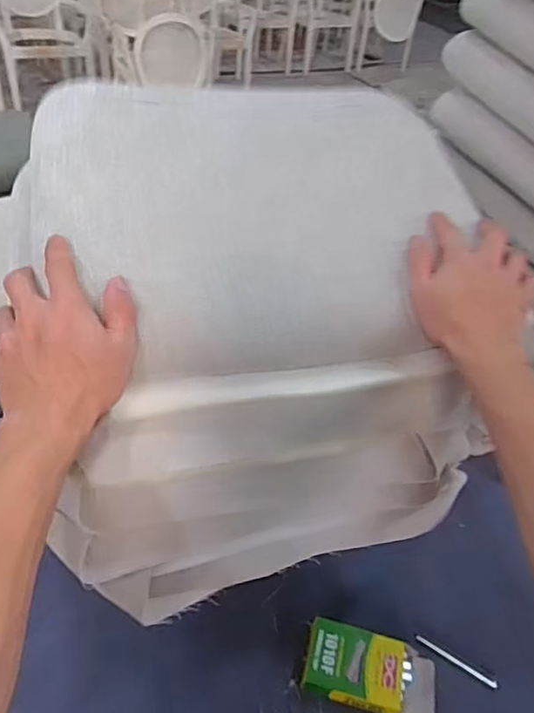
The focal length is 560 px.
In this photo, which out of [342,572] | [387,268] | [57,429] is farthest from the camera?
[342,572]

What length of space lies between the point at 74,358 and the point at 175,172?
0.827 ft

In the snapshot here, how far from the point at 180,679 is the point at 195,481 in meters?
0.317

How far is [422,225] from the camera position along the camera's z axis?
55.2 centimetres

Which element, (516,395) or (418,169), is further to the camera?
(418,169)

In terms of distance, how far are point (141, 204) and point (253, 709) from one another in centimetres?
56.0

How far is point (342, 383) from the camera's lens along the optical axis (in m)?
0.498

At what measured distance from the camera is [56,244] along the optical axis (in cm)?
45.5

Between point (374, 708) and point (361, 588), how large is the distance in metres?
0.154

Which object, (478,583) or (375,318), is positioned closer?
(375,318)

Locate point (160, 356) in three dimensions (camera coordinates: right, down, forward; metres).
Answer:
(-0.084, 0.000, 0.445)

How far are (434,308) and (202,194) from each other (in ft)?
0.797

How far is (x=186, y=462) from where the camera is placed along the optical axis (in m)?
0.474

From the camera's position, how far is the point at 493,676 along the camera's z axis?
689 millimetres

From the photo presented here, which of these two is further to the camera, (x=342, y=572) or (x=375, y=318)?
(x=342, y=572)

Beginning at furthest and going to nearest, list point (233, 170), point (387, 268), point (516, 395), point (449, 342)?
point (233, 170), point (387, 268), point (449, 342), point (516, 395)

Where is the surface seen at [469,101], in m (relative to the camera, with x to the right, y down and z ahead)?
(0.285, -0.358, 0.789)

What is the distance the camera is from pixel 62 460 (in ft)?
1.139

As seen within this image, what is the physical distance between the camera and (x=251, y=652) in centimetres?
67.2

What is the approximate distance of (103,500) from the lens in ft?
1.470

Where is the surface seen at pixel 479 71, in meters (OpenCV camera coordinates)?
(0.288, -0.387, 0.761)

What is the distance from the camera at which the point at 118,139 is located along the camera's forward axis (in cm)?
55.9

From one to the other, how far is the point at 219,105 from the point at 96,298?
1.037 ft
